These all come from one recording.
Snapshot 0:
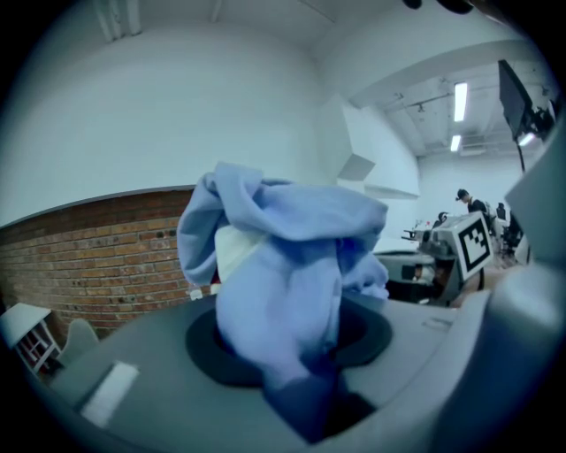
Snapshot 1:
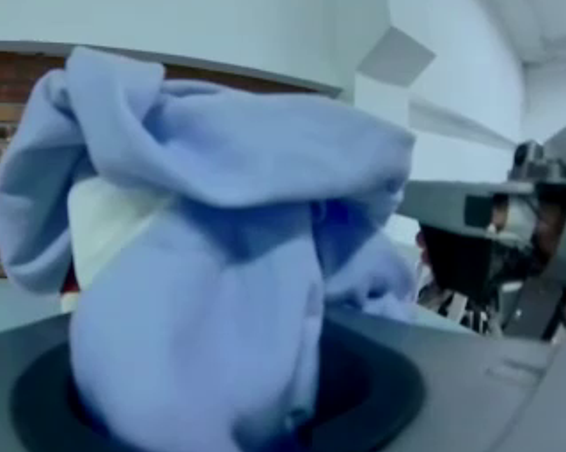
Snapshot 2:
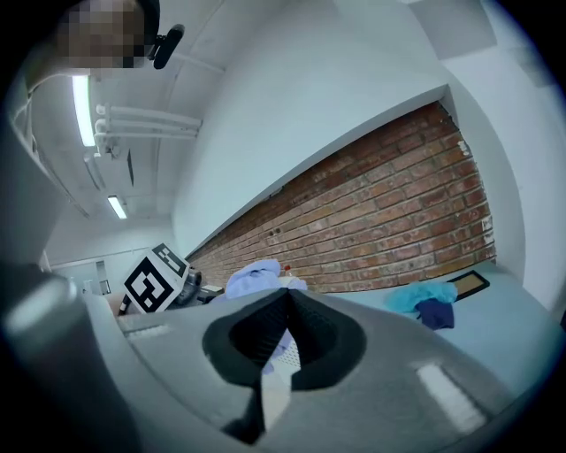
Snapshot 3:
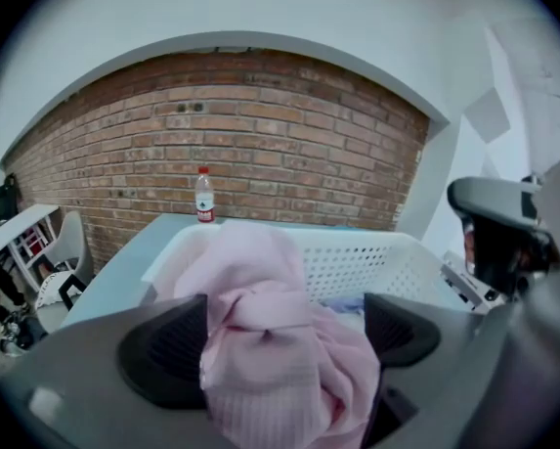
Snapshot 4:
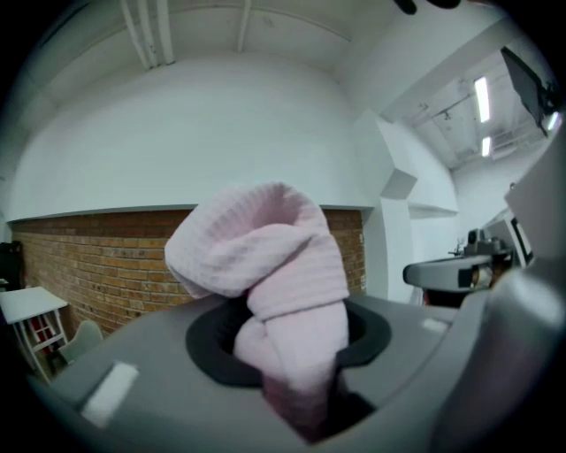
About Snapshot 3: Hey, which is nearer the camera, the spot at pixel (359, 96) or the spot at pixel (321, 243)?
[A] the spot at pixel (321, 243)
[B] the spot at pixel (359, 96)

A

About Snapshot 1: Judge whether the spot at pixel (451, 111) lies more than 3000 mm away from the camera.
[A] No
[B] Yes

A

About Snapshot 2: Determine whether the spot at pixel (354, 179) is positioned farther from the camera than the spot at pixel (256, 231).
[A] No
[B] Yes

A

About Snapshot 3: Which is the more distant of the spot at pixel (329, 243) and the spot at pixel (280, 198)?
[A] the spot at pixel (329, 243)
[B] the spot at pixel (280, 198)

B

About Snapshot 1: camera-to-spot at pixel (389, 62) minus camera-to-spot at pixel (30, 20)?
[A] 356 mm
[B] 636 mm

B

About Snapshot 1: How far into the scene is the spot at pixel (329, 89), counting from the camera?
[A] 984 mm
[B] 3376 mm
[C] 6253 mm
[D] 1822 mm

A

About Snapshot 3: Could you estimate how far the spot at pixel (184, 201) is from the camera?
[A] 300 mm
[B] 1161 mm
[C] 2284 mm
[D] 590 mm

D

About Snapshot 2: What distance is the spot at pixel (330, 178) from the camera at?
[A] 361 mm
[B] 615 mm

B

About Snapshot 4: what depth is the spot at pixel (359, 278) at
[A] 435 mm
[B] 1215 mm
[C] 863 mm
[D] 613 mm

C

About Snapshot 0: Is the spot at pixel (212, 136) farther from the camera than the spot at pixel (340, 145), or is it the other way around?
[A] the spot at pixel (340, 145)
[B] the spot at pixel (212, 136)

A

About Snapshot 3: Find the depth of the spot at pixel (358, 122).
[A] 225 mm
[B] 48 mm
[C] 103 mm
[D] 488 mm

D

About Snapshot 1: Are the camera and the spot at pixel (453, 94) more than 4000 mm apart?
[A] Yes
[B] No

B

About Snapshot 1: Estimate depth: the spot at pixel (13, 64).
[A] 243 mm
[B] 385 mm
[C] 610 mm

B

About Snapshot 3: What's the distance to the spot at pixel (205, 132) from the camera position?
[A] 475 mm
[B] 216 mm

A

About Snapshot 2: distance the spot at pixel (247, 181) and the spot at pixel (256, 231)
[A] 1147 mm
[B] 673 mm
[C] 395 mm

C

